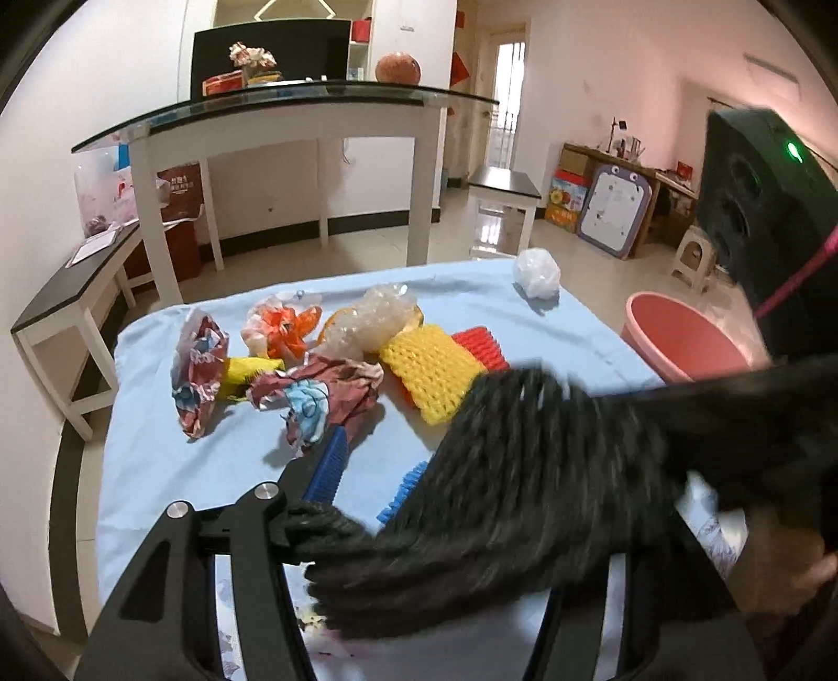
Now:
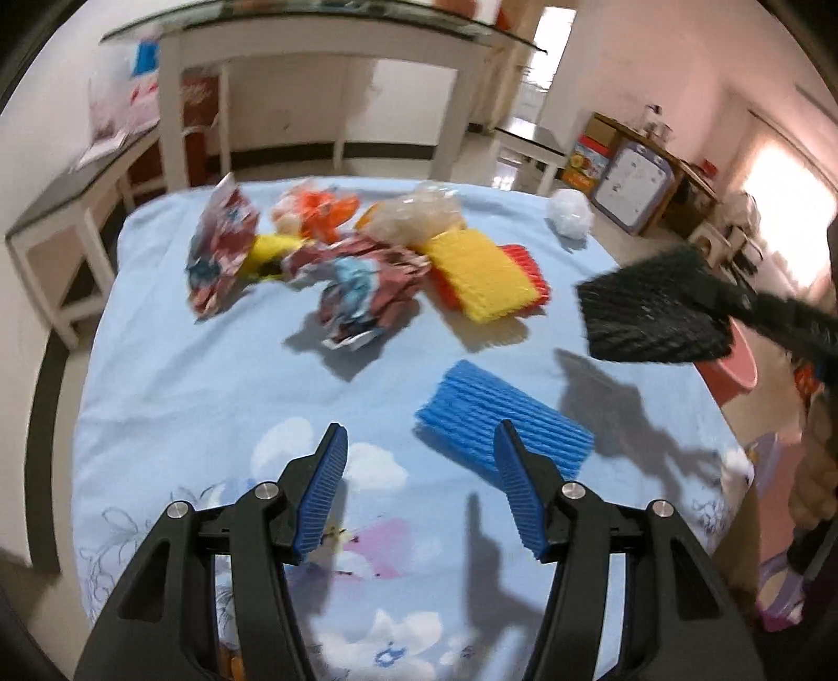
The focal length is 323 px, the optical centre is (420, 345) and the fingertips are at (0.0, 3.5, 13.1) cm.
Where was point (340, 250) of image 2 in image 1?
[296, 375]
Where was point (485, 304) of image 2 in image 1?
[438, 406]
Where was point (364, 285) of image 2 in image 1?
[316, 412]
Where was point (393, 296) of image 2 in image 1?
[350, 412]
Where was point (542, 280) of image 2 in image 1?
[503, 363]
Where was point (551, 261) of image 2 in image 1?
[521, 331]
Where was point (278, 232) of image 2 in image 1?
[249, 352]
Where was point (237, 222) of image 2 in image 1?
[208, 352]
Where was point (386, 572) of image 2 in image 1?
[359, 653]
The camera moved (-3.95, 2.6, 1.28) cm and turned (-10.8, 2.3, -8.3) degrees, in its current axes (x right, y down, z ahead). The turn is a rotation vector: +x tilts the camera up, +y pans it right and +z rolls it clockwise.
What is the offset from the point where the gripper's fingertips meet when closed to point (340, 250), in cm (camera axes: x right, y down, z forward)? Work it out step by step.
Match in image 1: (296, 375)
Lens distortion: small
With the camera's turn undone = (296, 375) rotated by (10.8, -2.3, 8.3) degrees = (281, 294)
Parallax in x = 281 - 340 = -59 px
Pixels from centre = 281 - 420 = -139 px
Depth = (focal length · move right - pixels from centre · move ahead) / parallax = (323 · (-3.95) - (-139) · 1.28) / (-59) = (-1275.85 - (-177.92)) / (-59) = -1097.93 / (-59) = 18.6 cm
Right of the camera ≈ -4.9 cm
Down from the camera ≈ -5.8 cm
Offset = (right, down, depth) - fingertips = (-4.9, -5.8, 18.6) - (0.0, 3.5, 13.1) = (-4.9, -9.3, 5.5) cm
Would the fingertips close on that exact spot? no
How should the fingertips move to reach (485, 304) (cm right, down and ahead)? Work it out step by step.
Match in image 1: (438, 406)
Lens distortion: small
With the camera's turn undone = (438, 406) rotated by (10.8, -2.3, 8.3) degrees = (420, 346)
Parallax in x = 420 - 485 = -65 px
Pixels from centre = 420 - 420 = 0 px
Depth = (focal length · move right - pixels from centre · move ahead) / parallax = (323 · (-3.95) - 0 · 1.28) / (-65) = (-1275.85 - 0) / (-65) = -1275.85 / (-65) = 19.6 cm
Right of the camera ≈ 4.1 cm
Down from the camera ≈ -2.6 cm
Offset = (right, down, depth) - fingertips = (4.1, -2.6, 19.6) - (0.0, 3.5, 13.1) = (4.1, -6.1, 6.5) cm
Would the fingertips close on that exact spot? no
